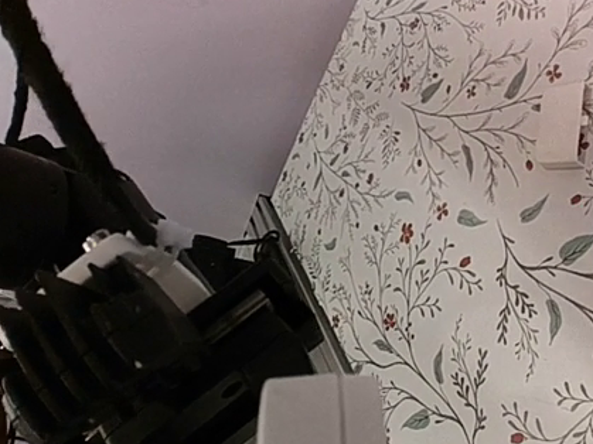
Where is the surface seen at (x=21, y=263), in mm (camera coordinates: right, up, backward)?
(-102, -14, -159)

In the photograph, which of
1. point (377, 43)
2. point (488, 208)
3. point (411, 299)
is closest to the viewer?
point (488, 208)

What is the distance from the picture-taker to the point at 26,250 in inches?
6.26

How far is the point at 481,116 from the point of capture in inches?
13.96

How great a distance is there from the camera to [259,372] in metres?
0.143

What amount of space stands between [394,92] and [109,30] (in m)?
0.423

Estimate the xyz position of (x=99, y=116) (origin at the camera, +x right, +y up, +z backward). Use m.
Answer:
(-0.300, 0.165, -0.690)

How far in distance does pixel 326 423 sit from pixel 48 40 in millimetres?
724

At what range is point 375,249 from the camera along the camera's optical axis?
450 millimetres

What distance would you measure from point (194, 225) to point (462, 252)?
0.559 meters

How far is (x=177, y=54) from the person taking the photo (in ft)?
2.211

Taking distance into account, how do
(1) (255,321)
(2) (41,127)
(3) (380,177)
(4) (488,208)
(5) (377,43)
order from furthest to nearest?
1. (2) (41,127)
2. (5) (377,43)
3. (3) (380,177)
4. (4) (488,208)
5. (1) (255,321)

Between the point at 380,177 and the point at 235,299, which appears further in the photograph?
the point at 380,177

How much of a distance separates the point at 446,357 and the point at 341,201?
25.1 centimetres

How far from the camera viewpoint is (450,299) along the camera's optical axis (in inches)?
13.37

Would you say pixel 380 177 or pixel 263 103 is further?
pixel 263 103

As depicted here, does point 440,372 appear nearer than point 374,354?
Yes

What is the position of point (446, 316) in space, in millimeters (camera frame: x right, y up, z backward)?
(110, -68, -339)

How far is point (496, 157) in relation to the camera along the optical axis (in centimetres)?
33.2

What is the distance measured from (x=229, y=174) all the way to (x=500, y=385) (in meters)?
0.593

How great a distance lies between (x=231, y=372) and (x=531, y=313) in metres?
0.207

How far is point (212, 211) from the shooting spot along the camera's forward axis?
81.3cm

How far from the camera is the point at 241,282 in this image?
0.513ft
